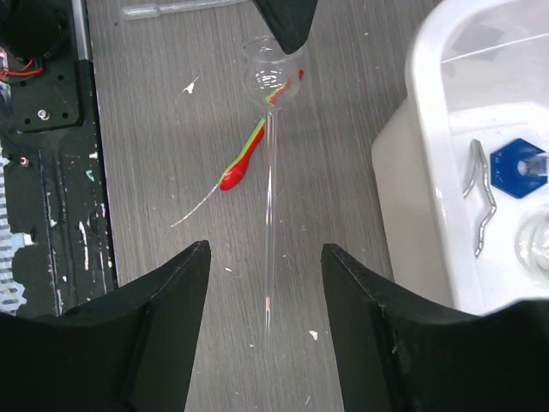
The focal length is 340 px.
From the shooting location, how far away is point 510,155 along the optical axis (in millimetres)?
319

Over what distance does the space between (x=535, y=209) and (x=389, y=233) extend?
0.149 meters

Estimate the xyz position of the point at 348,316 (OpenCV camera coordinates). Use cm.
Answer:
(2.3, 3.1, 9.9)

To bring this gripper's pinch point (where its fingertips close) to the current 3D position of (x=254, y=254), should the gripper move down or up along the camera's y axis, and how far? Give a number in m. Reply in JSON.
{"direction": "down", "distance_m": 0.027}

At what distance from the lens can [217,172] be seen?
34.3cm

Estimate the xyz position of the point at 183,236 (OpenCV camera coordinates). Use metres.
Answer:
(-0.088, 0.027, 0.342)

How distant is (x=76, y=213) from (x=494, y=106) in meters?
0.434

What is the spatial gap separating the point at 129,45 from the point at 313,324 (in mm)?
344

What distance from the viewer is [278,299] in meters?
0.335

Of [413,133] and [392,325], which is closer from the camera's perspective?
[392,325]

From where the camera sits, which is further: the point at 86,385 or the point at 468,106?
the point at 468,106

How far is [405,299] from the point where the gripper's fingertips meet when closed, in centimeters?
7.6

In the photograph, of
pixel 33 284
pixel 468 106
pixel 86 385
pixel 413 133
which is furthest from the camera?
pixel 33 284

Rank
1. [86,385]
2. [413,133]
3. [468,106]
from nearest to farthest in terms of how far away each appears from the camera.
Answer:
[86,385], [413,133], [468,106]

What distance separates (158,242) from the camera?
1.123 feet

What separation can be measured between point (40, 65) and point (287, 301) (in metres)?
0.348

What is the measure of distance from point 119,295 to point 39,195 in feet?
1.084

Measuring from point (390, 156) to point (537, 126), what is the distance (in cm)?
18.4

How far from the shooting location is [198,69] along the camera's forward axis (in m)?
0.347

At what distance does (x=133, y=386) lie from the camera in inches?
2.72

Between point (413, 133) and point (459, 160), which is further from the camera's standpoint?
point (459, 160)

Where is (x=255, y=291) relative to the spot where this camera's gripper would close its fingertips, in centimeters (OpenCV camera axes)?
(-1.3, 6.3, 18.7)

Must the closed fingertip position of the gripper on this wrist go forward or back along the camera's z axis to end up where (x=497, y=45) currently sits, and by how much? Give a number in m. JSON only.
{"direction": "forward", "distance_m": 0.057}

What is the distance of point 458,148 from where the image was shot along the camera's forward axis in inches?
13.01

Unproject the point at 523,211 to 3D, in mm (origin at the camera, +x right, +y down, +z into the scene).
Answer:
(247, 2, 324)

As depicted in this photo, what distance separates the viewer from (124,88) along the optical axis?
1.147 feet

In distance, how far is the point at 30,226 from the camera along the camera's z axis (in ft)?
1.133
